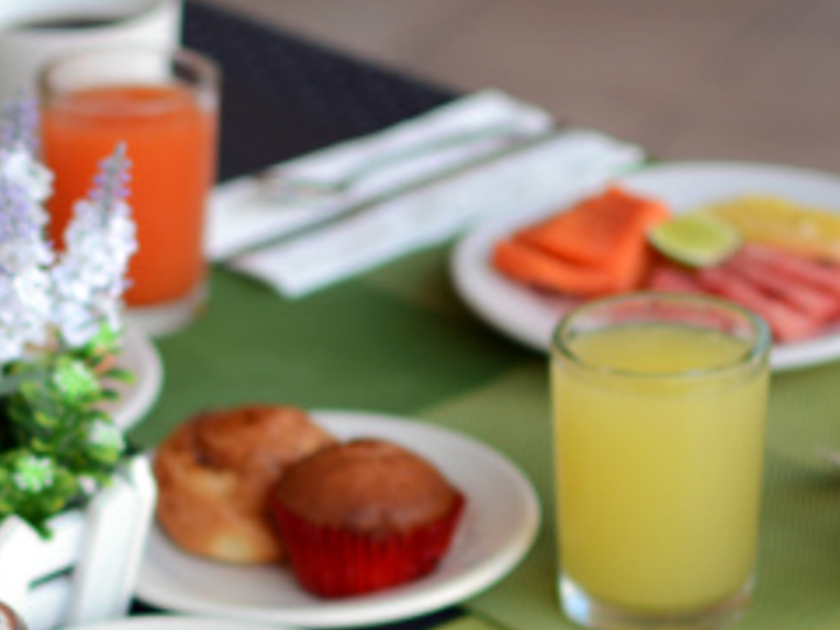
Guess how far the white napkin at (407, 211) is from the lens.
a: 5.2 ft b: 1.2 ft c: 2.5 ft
a
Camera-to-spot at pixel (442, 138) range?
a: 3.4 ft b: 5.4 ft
b
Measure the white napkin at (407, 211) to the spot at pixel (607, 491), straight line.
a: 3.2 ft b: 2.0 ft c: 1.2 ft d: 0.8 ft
c
